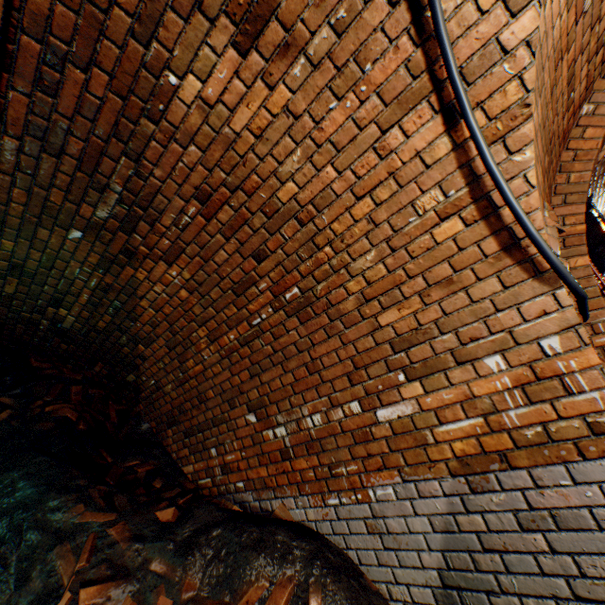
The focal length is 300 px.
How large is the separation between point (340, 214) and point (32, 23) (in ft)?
5.65

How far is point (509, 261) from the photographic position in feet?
4.99

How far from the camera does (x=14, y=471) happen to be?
2.55 metres

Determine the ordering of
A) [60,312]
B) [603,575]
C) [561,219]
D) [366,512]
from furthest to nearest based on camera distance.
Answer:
[60,312] > [561,219] > [366,512] > [603,575]

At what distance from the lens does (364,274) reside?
6.37 feet

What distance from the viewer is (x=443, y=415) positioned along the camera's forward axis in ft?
5.76

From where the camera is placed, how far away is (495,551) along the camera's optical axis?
158 centimetres

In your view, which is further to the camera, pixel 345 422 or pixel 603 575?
pixel 345 422

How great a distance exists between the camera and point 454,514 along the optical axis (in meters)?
1.71

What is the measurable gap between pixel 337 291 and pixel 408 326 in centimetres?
52

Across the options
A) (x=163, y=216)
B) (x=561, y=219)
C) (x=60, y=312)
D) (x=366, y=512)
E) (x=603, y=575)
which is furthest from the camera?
(x=60, y=312)

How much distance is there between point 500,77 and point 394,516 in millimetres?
2444

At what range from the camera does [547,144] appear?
6.34 feet

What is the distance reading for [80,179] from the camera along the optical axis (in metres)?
2.05

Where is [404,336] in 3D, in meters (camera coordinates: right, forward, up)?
(0.63, 1.88, -0.21)

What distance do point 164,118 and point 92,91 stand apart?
372 mm

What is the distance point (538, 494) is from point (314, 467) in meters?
1.42

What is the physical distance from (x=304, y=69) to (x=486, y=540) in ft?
8.57

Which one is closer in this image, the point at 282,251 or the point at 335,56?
the point at 335,56

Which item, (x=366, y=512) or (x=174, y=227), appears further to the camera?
(x=174, y=227)

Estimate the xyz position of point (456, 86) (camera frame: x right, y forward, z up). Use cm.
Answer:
(68, 134, 96)

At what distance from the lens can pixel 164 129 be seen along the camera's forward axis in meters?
1.80

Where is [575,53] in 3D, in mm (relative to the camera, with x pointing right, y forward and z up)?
(1649, 1829, 1506)
